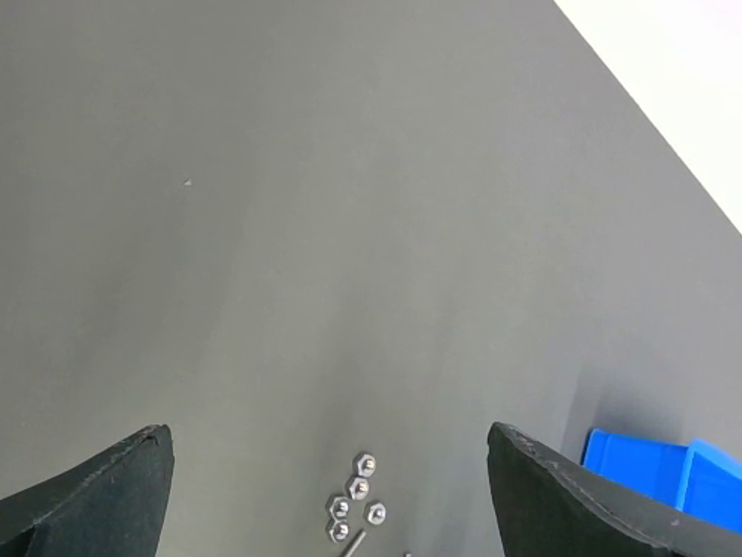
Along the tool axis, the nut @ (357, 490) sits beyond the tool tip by 9.3 cm.
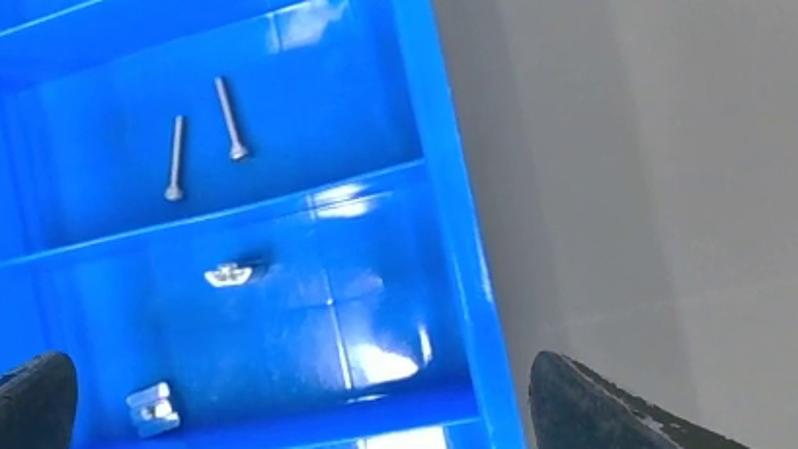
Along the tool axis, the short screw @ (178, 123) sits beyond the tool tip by 16.9 cm.
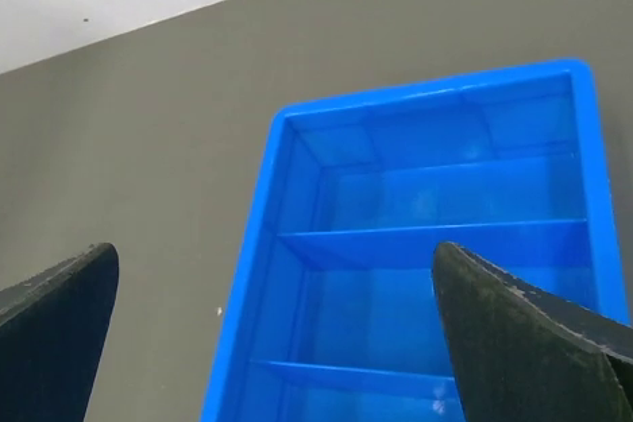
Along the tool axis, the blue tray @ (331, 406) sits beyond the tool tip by 2.5 cm.
